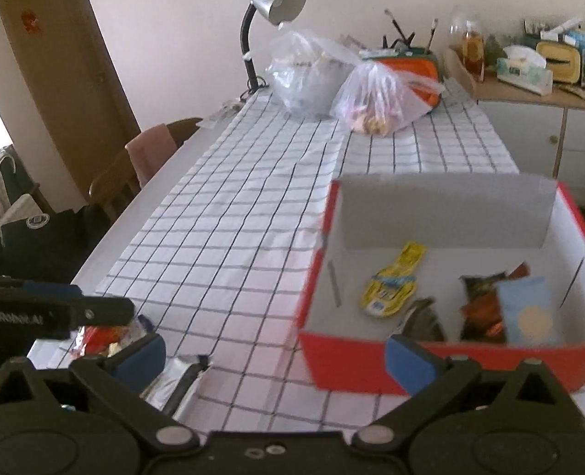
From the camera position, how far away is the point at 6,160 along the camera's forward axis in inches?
57.79

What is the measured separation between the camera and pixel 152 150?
3.170 feet

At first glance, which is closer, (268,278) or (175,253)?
(268,278)

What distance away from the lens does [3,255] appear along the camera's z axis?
666mm

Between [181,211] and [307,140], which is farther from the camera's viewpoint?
[307,140]

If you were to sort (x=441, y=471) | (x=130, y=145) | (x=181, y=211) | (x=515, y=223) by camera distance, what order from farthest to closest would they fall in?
(x=130, y=145) → (x=181, y=211) → (x=515, y=223) → (x=441, y=471)

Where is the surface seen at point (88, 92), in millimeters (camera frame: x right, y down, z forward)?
(-1562, -1156, 2146)

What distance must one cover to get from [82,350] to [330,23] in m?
1.120

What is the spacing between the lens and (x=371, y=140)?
675mm

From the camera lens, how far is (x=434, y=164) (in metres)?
0.557

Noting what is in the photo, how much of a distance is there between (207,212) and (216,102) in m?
0.814

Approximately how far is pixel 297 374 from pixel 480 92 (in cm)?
84.2

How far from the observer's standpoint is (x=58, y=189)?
1.884 m

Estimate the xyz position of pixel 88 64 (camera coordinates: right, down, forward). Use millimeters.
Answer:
(-1578, -1397, 2095)

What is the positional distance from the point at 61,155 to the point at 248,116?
5.799ft

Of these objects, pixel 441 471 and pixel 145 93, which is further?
pixel 145 93

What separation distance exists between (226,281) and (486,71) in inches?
38.18

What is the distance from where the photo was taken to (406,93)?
60.0 cm

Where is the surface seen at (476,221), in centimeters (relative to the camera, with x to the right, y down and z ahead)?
(22.1, -2.2, 36.9)

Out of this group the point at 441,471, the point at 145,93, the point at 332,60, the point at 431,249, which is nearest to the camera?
the point at 441,471

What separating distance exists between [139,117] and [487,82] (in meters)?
1.336

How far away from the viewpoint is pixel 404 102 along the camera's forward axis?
2.008ft

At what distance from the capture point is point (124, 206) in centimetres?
93.0
